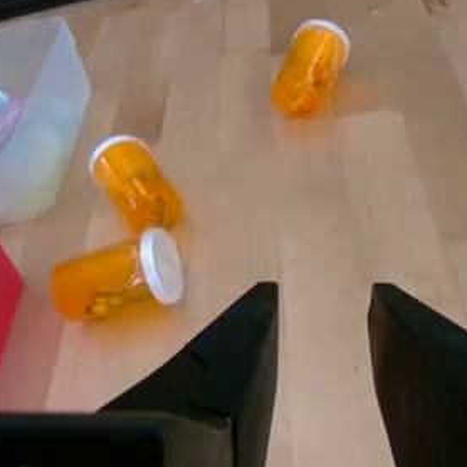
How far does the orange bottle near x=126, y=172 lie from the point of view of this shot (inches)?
14.8 in
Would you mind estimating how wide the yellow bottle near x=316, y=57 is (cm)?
4.2 cm
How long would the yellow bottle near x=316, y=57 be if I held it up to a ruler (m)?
0.080 m
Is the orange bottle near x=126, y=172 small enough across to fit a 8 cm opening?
Yes
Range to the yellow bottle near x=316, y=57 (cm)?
41.9 cm
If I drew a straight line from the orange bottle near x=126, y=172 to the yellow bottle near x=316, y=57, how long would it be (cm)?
16.8 cm
